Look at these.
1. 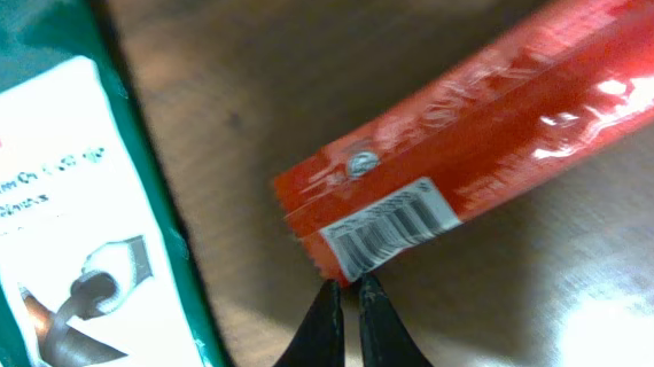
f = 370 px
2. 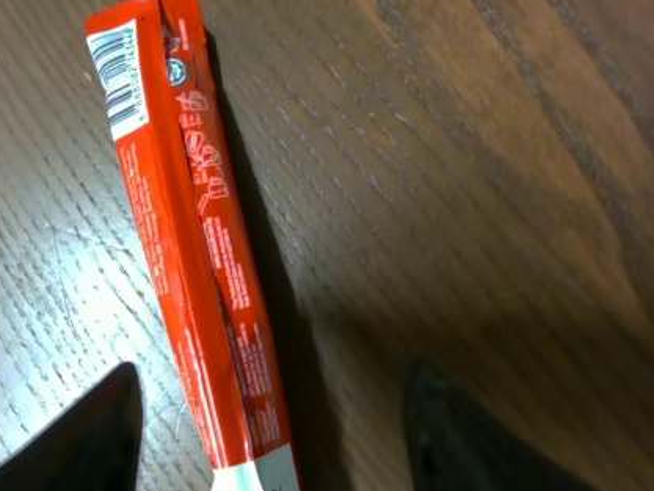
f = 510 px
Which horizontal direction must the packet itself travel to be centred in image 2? Right.
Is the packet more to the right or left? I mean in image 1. Right.
